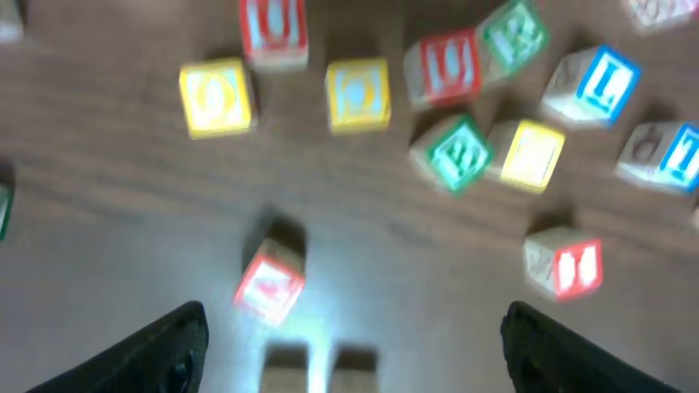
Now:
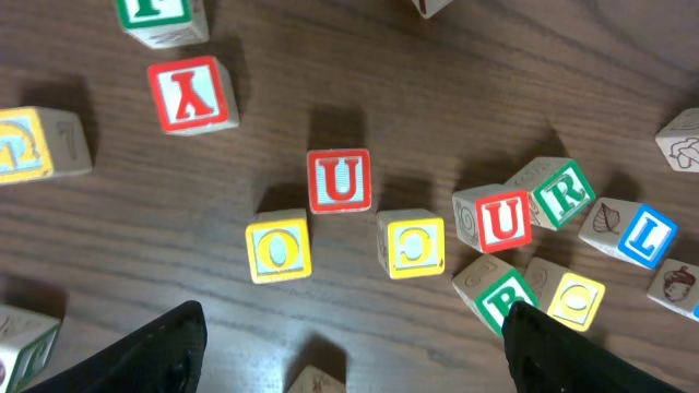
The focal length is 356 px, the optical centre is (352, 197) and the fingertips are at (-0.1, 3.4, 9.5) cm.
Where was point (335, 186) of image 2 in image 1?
[269, 26]
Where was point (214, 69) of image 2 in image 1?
out of view
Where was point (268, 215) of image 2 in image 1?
[202, 62]
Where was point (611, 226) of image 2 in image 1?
[570, 75]
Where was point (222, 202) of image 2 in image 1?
[163, 66]
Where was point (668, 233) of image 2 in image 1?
[631, 78]
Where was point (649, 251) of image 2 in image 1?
[609, 101]
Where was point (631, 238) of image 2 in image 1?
[591, 85]
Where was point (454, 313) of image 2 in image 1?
[414, 184]
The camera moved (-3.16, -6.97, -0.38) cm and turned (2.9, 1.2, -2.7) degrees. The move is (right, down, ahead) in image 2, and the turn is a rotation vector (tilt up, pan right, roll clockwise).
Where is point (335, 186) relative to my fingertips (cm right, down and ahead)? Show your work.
In image 1: (269, 26)
Lens distortion: small
Corrected for the turn = (269, 26) rotated by (-2.9, -1.2, 2.7) degrees = (271, 43)
Disparity in y = 43 - 186 = -143 px
Pixels from centre = 43 - 197 = -154 px
Depth = (focal length * move down - pixels from centre * move ahead) / disparity = (356 * (-6.97) - (-154) * (-0.38)) / (-143) = (-2481.32 - 58.52) / (-143) = -2539.84 / (-143) = 17.8 cm
Right of the camera = (x - centre x) * depth / focal length = (335 - 352) * 17.8 / 356 = -0.9 cm
Down from the camera = (y - centre y) * depth / focal length = (186 - 197) * 17.8 / 356 = -0.6 cm
From the fingertips = (right, down, depth) - fingertips = (-0.9, -0.6, 17.8) - (-0.1, 3.4, 9.5) = (-0.8, -4.0, 8.3) cm
Between the fingers? no
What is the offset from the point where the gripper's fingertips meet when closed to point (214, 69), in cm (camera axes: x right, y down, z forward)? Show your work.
In image 1: out of view, so can't triangulate
Depth by eye: about 16.0 cm
Right of the camera = (x - centre x) * depth / focal length = (214 - 352) * 16.0 / 356 = -6.2 cm
Down from the camera = (y - centre y) * depth / focal length = (69 - 197) * 16.0 / 356 = -5.8 cm
From the fingertips = (right, down, depth) - fingertips = (-6.2, -5.8, 16.0) - (-0.1, 3.4, 9.5) = (-6.1, -9.2, 6.5) cm
Between the fingers? no
